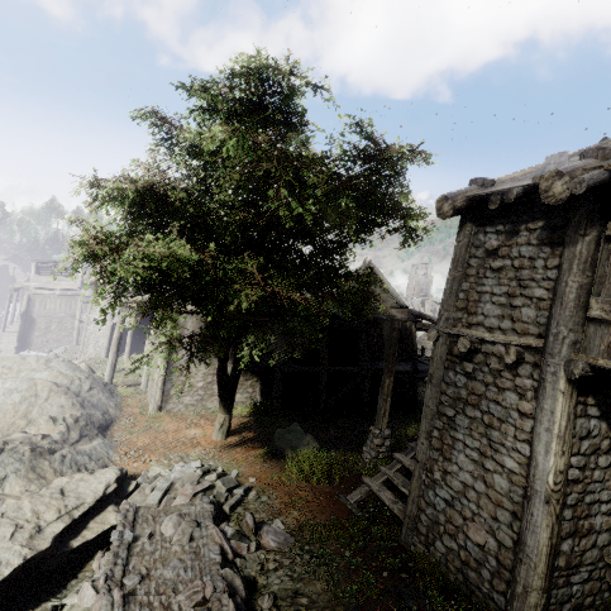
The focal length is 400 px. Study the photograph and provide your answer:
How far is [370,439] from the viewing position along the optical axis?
13.4 meters

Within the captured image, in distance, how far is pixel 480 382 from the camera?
26.3 ft

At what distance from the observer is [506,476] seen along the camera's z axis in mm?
7244

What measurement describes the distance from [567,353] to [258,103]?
975 centimetres

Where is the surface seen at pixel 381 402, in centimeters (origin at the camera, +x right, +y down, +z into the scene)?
(243, 304, 1324)

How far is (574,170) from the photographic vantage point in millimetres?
6098

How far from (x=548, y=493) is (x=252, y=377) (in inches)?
641

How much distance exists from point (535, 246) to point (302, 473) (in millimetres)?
9553

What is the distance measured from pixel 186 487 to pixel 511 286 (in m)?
9.52

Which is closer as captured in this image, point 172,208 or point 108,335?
point 172,208

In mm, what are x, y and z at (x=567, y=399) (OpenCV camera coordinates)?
(4115, 1439, 6489)

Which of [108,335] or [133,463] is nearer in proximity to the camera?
[133,463]

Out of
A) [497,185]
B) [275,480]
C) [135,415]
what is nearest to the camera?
[497,185]

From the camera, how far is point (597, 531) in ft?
23.1

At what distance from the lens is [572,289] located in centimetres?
648

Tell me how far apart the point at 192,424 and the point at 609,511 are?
14.8 m

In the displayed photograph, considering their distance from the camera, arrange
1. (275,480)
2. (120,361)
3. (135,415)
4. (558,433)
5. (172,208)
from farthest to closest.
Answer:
(120,361)
(135,415)
(275,480)
(172,208)
(558,433)

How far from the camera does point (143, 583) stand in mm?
7451

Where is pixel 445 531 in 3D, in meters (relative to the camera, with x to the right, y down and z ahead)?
(2.74, 4.36, 8.29)

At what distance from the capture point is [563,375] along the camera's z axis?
6503 mm

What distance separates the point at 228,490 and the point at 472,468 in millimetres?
6867

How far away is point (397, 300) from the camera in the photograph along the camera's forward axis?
25.8 metres
